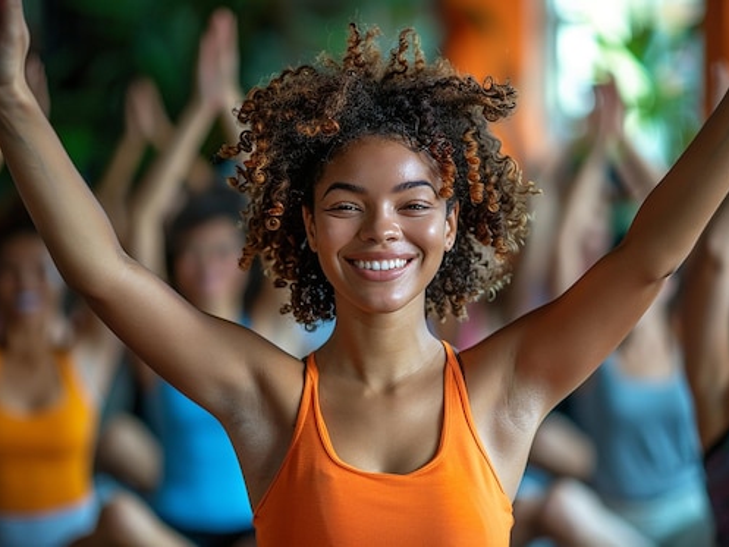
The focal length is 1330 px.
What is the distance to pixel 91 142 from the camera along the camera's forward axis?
246 inches

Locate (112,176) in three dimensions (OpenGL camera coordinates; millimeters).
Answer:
(-706, 271, -3746)

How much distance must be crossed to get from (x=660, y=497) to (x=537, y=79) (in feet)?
15.9

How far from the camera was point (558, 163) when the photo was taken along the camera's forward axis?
4.36 m

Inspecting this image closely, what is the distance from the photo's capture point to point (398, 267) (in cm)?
168

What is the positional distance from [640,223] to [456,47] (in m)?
6.05

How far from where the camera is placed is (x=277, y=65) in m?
7.37

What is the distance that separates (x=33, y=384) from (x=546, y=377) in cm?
196

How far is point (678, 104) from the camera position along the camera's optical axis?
21.4 feet

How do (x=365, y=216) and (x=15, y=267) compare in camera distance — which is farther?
(x=15, y=267)

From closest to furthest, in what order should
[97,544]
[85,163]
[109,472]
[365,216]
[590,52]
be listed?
1. [365,216]
2. [97,544]
3. [109,472]
4. [85,163]
5. [590,52]

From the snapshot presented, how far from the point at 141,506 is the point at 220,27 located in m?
1.19

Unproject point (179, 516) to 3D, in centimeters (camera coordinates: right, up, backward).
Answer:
(-46, -61, -334)

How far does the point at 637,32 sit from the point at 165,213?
338 cm

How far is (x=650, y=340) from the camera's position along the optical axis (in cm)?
365

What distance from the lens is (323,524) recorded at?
1.62 meters

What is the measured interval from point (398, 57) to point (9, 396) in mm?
1873

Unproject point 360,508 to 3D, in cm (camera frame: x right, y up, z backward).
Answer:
(-1, -29, -162)

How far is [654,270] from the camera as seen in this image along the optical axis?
1642mm

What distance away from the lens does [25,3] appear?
7.19 metres

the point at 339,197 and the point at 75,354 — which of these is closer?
the point at 339,197

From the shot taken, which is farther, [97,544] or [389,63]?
[97,544]

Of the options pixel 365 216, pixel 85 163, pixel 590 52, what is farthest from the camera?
pixel 590 52
